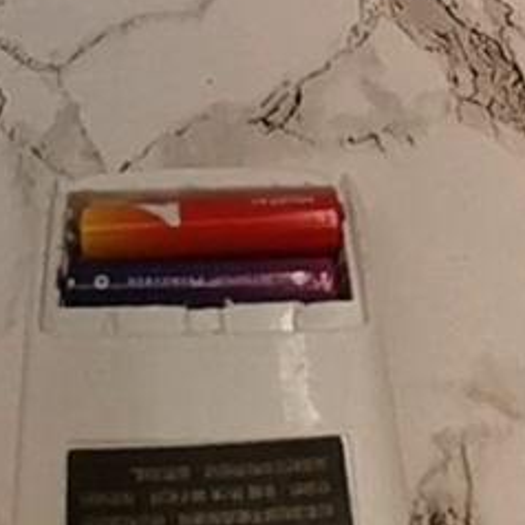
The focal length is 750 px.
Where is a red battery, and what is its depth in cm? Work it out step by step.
Location: (283, 221)
Endpoints: (75, 229), (340, 222)
Size in pixels = √((340 − 75)² + (229 − 222)²) = 265 px
Actual size ≈ 4.2 cm
Distance from the camera = focal length × actual size ÷ size in pixels = 750 × 4.2 ÷ 265 = 11.9 cm
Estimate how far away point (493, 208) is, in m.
0.13
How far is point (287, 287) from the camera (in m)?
0.11
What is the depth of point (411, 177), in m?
0.14
